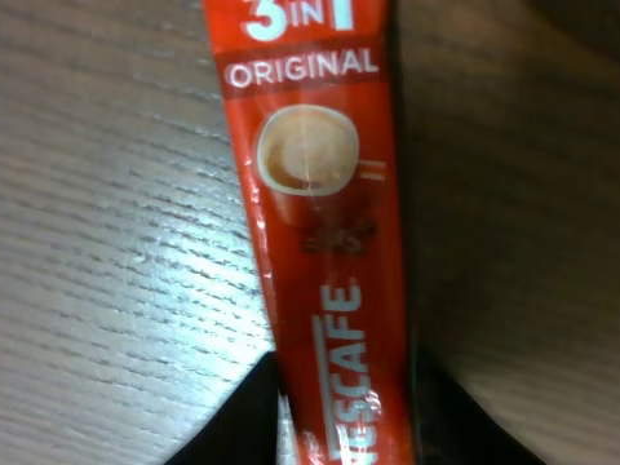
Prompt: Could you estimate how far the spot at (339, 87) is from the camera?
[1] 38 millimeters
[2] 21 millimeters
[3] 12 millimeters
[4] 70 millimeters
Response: [4]

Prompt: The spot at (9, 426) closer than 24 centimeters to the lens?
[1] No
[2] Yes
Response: [2]

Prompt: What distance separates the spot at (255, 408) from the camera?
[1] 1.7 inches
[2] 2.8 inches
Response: [2]

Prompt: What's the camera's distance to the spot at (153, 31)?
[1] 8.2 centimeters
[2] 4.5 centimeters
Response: [1]

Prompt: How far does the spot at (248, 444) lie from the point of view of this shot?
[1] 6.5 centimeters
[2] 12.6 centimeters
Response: [1]

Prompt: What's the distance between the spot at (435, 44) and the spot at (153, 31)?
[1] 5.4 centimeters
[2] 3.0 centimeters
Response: [1]

